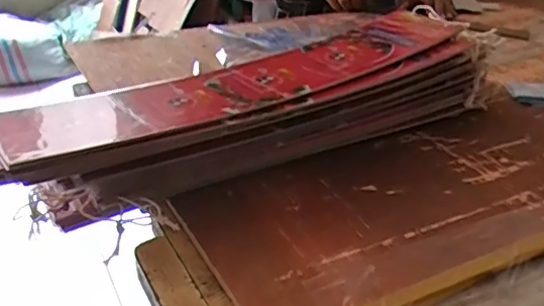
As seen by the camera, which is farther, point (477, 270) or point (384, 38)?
point (384, 38)

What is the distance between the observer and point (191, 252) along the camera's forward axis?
0.541 m

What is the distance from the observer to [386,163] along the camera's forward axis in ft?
2.236

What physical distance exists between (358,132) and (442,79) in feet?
0.466

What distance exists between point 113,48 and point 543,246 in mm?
817

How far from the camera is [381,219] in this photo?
1.901ft

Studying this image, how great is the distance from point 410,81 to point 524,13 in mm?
771

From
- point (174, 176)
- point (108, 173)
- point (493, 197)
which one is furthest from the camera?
point (493, 197)

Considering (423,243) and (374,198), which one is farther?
(374,198)

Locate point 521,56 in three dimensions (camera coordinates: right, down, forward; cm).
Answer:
(45.6, -17.7, 103.5)

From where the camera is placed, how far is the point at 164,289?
49.6 centimetres

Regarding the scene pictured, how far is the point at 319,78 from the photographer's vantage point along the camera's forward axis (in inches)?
25.58

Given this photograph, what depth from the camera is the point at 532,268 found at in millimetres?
532

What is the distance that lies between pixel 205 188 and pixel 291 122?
11.7 centimetres

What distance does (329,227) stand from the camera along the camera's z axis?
1.848ft

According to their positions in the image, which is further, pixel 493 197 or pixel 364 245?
pixel 493 197

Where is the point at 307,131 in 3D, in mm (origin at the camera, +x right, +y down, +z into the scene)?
(40, -24, 644)

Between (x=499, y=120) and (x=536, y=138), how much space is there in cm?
6.2

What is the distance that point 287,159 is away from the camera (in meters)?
0.661

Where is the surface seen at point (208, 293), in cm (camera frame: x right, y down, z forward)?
(-5.6, 12.4, 49.9)

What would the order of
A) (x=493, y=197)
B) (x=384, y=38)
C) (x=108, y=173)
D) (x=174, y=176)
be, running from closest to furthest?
1. (x=108, y=173)
2. (x=174, y=176)
3. (x=493, y=197)
4. (x=384, y=38)

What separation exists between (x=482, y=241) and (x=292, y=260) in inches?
7.51

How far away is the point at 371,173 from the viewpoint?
0.658 meters
